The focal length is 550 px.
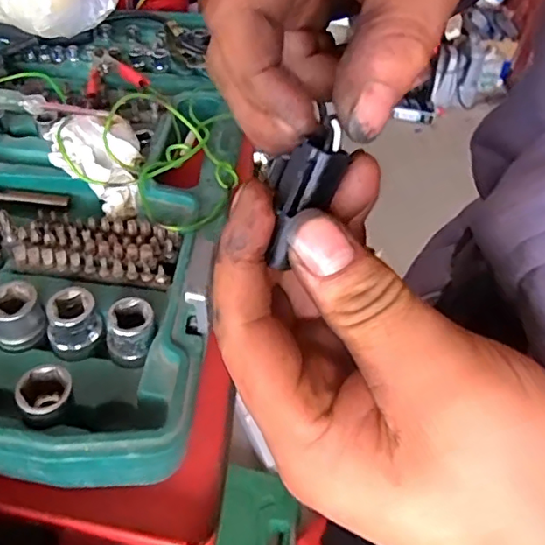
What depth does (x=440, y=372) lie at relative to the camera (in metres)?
0.157

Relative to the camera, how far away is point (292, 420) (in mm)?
164

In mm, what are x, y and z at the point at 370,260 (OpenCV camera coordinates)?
(27, -5, 172)

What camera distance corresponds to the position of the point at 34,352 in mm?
271

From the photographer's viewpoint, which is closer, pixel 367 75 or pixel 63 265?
pixel 367 75

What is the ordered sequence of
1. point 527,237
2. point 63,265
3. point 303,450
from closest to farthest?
point 303,450 < point 527,237 < point 63,265

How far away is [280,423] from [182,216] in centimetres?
18.3

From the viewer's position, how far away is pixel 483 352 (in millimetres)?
162

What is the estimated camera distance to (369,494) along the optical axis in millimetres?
160

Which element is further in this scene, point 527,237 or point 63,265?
point 63,265

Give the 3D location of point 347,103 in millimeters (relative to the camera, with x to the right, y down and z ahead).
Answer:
(22, -52, 168)

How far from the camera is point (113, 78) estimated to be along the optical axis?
450 millimetres

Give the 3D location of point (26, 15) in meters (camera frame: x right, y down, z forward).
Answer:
(-0.198, -0.209, 0.394)

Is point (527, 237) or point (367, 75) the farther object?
point (527, 237)

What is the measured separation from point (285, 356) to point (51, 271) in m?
0.179

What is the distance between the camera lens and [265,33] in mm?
162

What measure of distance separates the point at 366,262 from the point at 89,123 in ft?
0.772

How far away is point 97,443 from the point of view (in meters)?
0.222

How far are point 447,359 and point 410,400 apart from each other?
1.4cm

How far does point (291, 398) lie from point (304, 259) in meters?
0.040

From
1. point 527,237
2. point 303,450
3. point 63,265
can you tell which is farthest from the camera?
point 63,265

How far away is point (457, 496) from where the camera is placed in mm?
158
